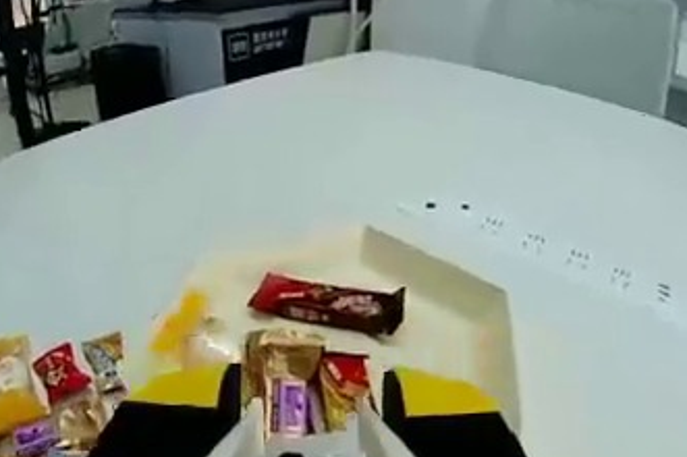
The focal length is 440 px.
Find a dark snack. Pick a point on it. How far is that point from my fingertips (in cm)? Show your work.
Where the fingertips would meet: pixel (341, 348), depth ≈ 12.8 cm
Dark snack: pixel (366, 312), depth ≈ 25.0 cm
Ahead = object depth − fingertip depth = 25.0 − 12.8 = 12.2 cm
Right of the fingertips ≈ 2.5 cm
Down from the fingertips ≈ 3.0 cm
Straight-line distance = √(ahead² + right² + down²) = √(12.2² + 2.5² + 3.0²) = 12.8 cm
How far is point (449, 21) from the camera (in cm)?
231.7
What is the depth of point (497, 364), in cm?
20.5
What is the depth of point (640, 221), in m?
0.35
